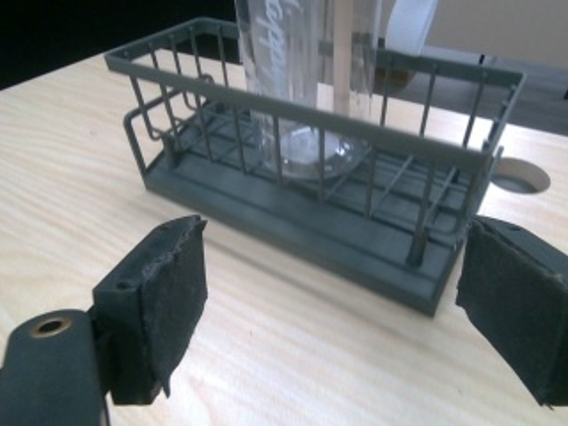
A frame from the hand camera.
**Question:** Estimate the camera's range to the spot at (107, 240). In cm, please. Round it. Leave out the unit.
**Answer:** 27

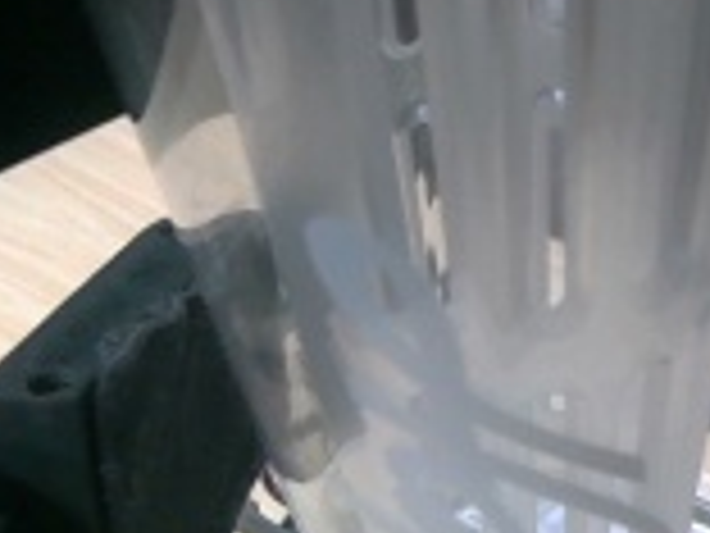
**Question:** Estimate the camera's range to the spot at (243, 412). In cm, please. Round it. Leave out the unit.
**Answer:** 9

